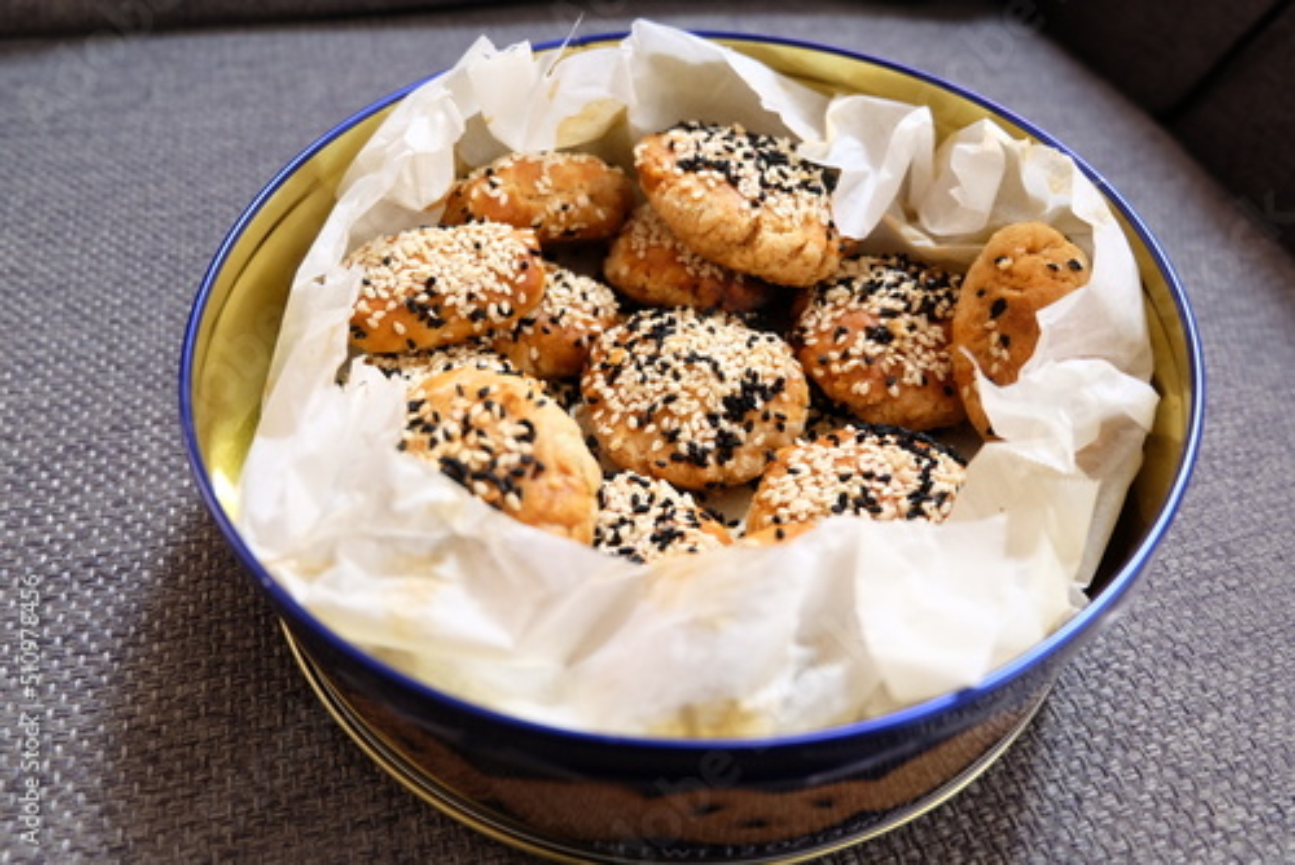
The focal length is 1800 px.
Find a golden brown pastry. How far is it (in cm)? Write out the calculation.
Position in the image: (692, 397)
Opposite edges: (581, 384), (806, 410)
Span in the image = √((806 − 581)² + (410 − 384)²) = 226 px
True span ≈ 5.2 cm
Distance from the camera = focal length × true span / span in the image = 1800 × 5.2 / 226 = 41.4 cm
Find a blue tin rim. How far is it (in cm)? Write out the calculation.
Position in the image: (793, 739)
Opposite edges: (187, 420), (1190, 475)
Span in the image = √((1190 − 187)² + (475 − 420)²) = 1005 px
True span ≈ 18.6 cm
Distance from the camera = focal length × true span / span in the image = 1800 × 18.6 / 1005 = 33.3 cm
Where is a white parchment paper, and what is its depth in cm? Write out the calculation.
Position in the image: (705, 604)
Opposite edges: (247, 457), (1148, 410)
Span in the image = √((1148 − 247)² + (457 − 410)²) = 902 px
True span ≈ 17.5 cm
Distance from the camera = focal length × true span / span in the image = 1800 × 17.5 / 902 = 34.9 cm
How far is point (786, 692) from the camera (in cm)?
33.3
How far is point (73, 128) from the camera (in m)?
0.550
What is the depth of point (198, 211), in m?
0.522
